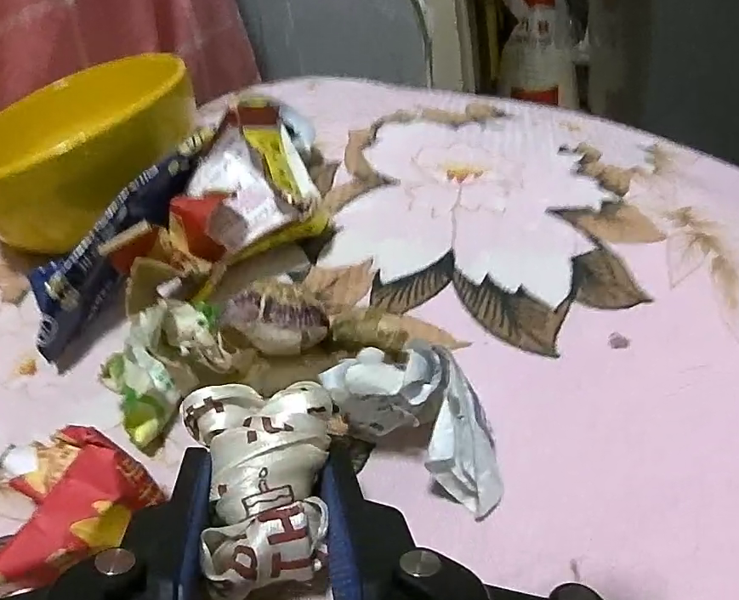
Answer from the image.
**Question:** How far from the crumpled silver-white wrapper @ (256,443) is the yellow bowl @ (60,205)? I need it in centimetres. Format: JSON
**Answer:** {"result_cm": 15.7}

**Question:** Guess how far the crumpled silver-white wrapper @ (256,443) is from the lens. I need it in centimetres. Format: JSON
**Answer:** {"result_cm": 10.0}

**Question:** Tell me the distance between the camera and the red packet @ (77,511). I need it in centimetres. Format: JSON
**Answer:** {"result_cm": 9.5}

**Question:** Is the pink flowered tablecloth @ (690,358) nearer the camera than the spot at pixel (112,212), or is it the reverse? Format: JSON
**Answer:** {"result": "pink flowered tablecloth @ (690,358)"}

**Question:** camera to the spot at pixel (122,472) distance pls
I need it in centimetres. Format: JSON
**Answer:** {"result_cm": 10.3}

